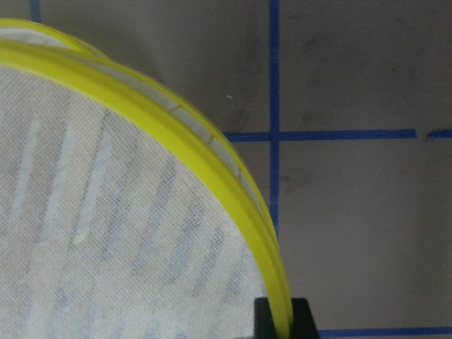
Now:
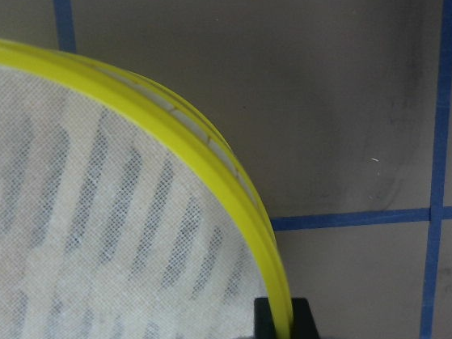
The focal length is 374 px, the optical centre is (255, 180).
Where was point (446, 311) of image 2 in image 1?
[288, 208]
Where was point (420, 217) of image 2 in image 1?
[263, 138]
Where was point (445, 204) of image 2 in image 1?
[280, 130]
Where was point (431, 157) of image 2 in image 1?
[268, 96]
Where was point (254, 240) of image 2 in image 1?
moved
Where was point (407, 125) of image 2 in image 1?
[250, 74]
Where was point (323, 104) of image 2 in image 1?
[193, 58]
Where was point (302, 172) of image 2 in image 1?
hidden
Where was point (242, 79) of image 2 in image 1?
[140, 40]
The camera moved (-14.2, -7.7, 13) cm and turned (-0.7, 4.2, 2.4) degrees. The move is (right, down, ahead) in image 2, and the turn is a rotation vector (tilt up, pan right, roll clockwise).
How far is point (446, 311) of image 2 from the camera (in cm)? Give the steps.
Match in image 1: (288, 208)
Lens distortion: small
With the camera's turn undone = (288, 208) rotated by (0.7, -4.2, -2.4) degrees = (262, 202)
Shift in x = 262 - 446 = -184 px
Pixels from centre = 262 - 255 = 7 px
Depth = (focal length × move right - pixels from centre × move ahead) / shift = (374 × (-14.2) - 7 × 13) / (-184) = (-5310.8 - 91) / (-184) = -5401.8 / (-184) = 29.4 cm
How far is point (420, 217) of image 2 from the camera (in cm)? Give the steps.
Match in image 1: (263, 138)
Lens distortion: small
With the camera's turn undone = (263, 138) rotated by (0.7, -4.2, -2.4) degrees = (234, 134)
Shift in x = 234 - 420 = -186 px
Pixels from centre = 234 - 255 = -21 px
Depth = (focal length × move right - pixels from centre × move ahead) / shift = (374 × (-14.2) - (-21) × 13) / (-186) = (-5310.8 - (-273)) / (-186) = -5037.8 / (-186) = 27.1 cm
